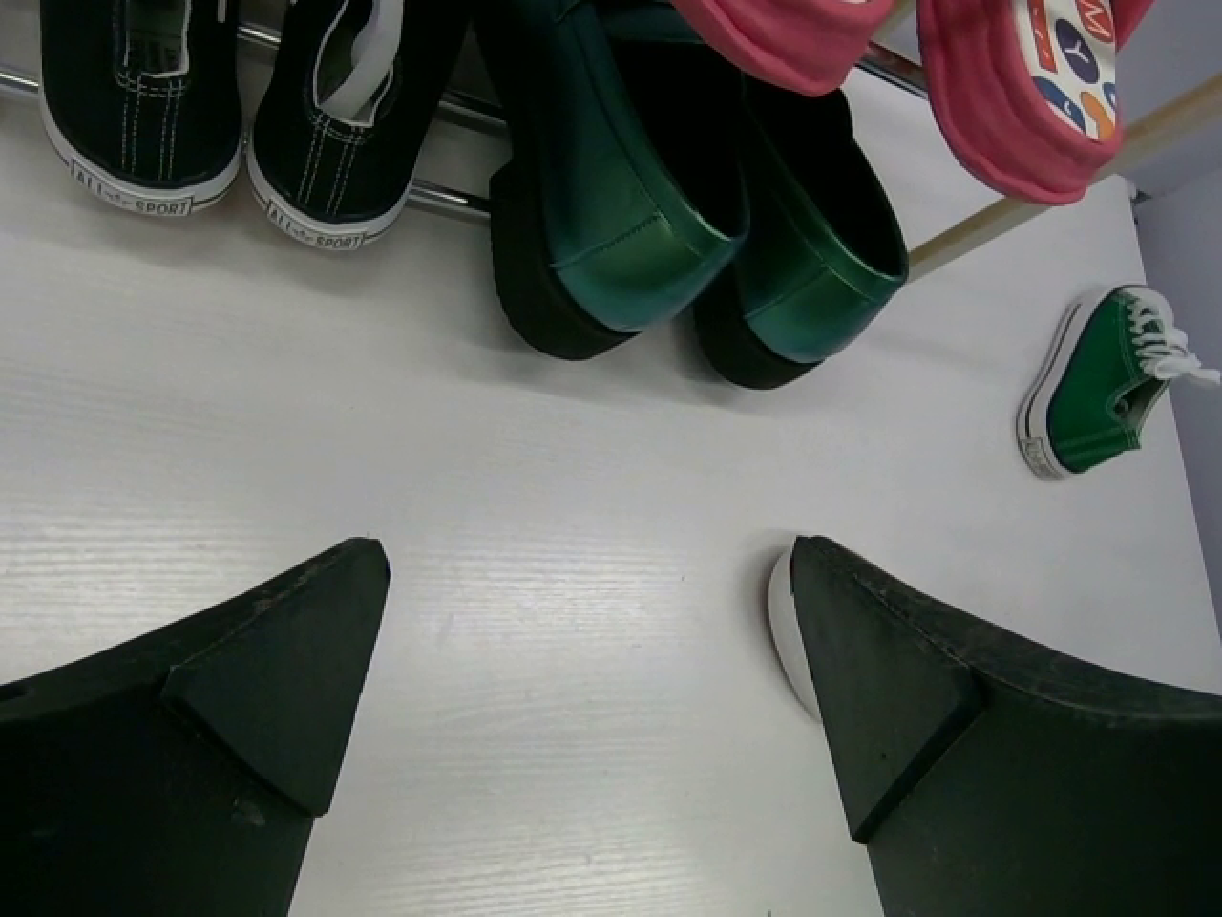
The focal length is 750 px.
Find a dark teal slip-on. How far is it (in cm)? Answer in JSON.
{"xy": [617, 195], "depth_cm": 29.7}
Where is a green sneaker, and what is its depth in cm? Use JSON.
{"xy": [1117, 352], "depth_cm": 60.0}
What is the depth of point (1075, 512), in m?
0.604
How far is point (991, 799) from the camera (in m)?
0.073
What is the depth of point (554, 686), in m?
0.361
